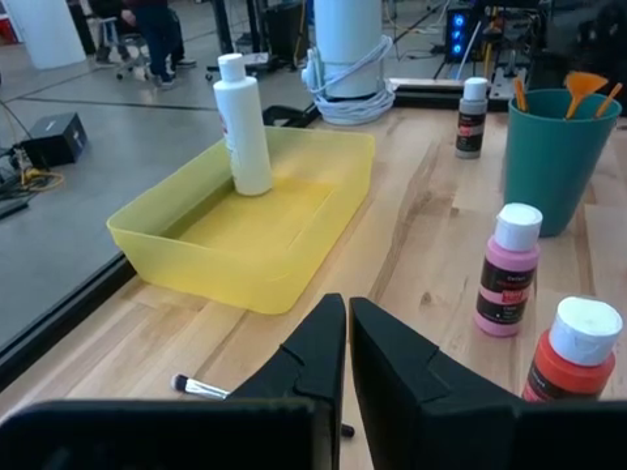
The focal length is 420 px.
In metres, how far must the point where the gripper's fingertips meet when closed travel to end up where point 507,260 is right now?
0.206

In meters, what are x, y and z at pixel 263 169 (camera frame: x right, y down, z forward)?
(-0.062, -0.081, 0.522)

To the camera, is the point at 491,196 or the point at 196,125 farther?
the point at 196,125

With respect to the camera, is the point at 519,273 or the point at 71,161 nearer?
the point at 519,273

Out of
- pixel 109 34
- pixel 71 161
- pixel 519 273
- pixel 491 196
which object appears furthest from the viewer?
pixel 109 34

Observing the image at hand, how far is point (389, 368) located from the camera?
2.78 inches

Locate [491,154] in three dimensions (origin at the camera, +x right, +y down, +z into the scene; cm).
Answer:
(23.4, -10.5, 55.9)

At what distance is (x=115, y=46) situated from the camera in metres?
3.705

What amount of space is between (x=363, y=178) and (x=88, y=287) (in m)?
0.300

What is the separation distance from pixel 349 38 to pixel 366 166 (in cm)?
28.2

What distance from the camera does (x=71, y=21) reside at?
13.018 feet

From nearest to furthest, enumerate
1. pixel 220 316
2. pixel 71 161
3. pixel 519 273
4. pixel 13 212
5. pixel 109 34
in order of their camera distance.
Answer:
1. pixel 519 273
2. pixel 220 316
3. pixel 13 212
4. pixel 71 161
5. pixel 109 34

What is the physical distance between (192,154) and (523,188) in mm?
2351

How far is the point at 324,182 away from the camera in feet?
1.749

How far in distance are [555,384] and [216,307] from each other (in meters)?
0.264

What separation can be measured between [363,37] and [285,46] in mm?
3402

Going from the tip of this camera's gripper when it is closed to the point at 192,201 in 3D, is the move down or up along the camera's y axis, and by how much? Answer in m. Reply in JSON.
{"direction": "up", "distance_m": 0.058}

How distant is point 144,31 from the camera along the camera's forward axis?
342.7 cm

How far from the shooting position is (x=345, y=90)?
2.265 ft

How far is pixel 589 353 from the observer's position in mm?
194

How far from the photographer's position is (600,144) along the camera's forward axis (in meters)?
0.361

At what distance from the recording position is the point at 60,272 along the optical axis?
1.781 meters

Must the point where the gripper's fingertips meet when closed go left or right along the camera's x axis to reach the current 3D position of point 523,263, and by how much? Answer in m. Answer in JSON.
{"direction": "right", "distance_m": 0.128}

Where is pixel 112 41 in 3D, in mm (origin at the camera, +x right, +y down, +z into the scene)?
(-1762, -1703, 3675)

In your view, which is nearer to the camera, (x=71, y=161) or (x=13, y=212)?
(x=13, y=212)

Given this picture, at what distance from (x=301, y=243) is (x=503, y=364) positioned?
0.572 ft

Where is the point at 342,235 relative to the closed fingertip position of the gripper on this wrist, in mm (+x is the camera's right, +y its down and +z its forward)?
(22, -19, 339)
